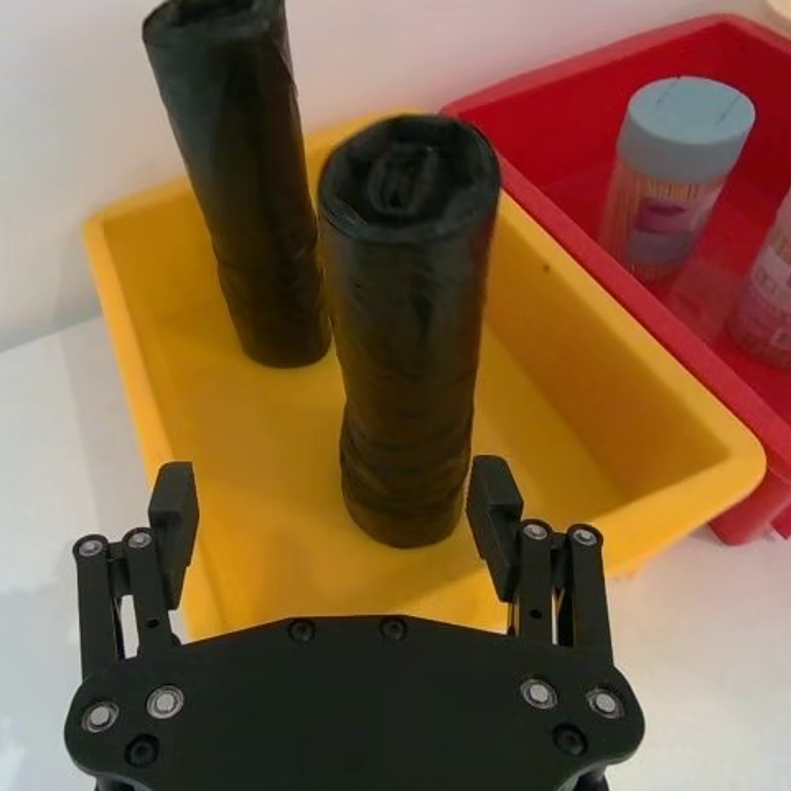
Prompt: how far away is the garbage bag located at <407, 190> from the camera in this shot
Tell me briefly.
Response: Maybe 144 mm.

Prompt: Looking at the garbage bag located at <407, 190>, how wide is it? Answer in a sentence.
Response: My estimate is 39 mm.

